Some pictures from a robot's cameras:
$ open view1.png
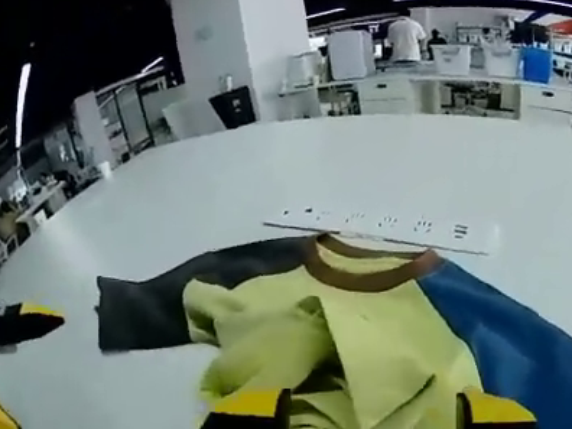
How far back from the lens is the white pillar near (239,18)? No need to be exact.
Approximately 2285 mm
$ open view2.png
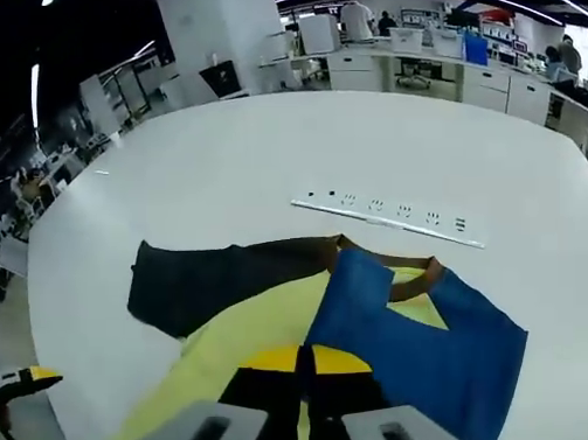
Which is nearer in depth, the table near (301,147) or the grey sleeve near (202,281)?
The grey sleeve
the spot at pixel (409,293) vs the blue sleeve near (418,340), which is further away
The spot at pixel (409,293)
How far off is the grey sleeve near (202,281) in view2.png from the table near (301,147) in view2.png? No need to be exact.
Approximately 346 mm
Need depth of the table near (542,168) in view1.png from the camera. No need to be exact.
Approximately 365 mm
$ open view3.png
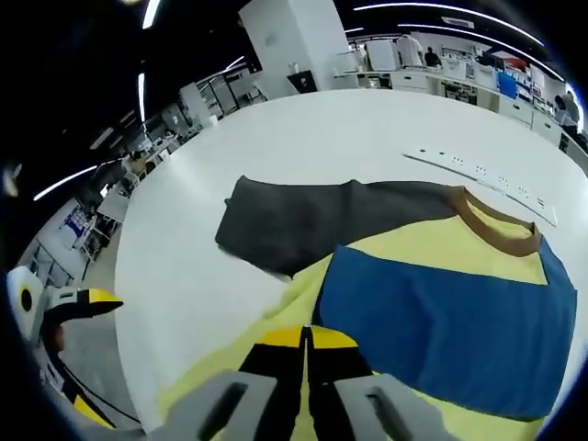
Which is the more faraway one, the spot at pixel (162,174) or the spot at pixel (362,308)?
The spot at pixel (162,174)
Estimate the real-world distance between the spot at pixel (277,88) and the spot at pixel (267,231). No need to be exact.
Approximately 2952 mm
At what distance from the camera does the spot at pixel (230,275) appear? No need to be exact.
Approximately 201 mm
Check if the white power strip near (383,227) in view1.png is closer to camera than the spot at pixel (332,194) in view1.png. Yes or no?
Yes
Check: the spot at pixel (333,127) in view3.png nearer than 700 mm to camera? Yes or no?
Yes
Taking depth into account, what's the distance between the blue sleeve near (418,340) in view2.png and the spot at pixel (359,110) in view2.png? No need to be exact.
Approximately 609 mm
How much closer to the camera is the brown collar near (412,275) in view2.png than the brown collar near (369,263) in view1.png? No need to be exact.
40 mm
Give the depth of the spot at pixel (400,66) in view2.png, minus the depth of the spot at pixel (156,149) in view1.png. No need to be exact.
1686 mm
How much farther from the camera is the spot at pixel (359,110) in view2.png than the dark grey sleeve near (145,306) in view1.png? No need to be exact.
304 mm
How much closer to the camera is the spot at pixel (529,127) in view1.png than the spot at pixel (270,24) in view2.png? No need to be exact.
1691 mm
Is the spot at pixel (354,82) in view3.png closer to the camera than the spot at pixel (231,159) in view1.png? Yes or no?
No
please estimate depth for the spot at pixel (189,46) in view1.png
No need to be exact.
Approximately 2731 mm
